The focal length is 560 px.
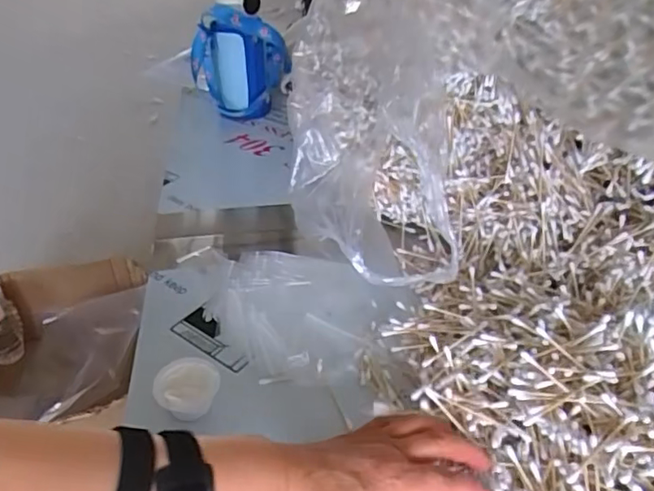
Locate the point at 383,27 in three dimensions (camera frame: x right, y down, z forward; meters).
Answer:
(0.058, -0.223, 0.575)

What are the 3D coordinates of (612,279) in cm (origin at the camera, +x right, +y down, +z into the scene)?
(26.1, 3.1, 52.5)

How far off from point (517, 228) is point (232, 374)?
12.66 inches

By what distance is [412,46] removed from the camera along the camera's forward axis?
58.3 cm

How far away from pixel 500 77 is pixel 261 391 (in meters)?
0.385

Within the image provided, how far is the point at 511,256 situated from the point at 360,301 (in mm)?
164

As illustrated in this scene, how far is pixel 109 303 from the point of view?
3.618 feet

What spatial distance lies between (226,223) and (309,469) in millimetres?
406

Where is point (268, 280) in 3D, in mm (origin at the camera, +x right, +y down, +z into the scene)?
(-61, 37, 579)

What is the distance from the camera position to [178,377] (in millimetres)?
464

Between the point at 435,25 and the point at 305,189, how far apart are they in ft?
0.720

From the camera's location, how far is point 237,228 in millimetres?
706

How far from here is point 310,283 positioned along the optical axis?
0.583m

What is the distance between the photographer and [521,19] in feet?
1.808

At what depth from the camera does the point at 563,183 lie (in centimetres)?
57.8

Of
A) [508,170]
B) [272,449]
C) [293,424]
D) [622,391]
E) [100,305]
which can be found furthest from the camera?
[100,305]

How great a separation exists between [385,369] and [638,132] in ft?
0.971

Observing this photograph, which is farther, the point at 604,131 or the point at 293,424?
the point at 604,131

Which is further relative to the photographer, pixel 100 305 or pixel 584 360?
pixel 100 305

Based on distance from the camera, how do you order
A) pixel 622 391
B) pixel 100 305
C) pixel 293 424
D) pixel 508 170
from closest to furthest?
1. pixel 622 391
2. pixel 293 424
3. pixel 508 170
4. pixel 100 305

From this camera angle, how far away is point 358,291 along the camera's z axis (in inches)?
22.68

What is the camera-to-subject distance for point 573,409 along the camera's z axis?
0.412 metres

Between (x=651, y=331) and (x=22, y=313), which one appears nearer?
(x=651, y=331)
